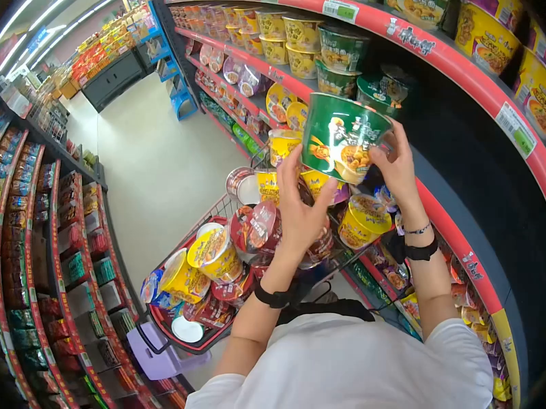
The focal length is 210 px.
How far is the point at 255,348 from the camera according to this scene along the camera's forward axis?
312 millimetres

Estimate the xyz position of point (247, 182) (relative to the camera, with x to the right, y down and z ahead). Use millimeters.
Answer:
(-83, -72, 688)

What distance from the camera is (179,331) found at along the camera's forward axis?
1.707 ft

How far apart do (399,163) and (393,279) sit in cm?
73.8

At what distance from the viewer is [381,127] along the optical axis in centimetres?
24.1

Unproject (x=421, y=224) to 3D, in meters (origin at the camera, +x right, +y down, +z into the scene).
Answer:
(0.233, 0.032, 0.268)

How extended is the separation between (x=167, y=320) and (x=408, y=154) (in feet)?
2.649

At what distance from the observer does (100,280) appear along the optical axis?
3.415ft

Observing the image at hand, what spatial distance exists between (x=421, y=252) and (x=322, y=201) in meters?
0.197

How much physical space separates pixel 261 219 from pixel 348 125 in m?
0.310

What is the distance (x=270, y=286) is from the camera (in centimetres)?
31.3

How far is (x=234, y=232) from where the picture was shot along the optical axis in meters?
0.535

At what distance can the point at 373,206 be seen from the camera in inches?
20.59

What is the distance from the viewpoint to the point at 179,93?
1.597m

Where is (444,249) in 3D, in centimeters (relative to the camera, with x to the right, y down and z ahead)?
(47.8, 12.6, 43.3)

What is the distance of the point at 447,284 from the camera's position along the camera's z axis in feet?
0.868
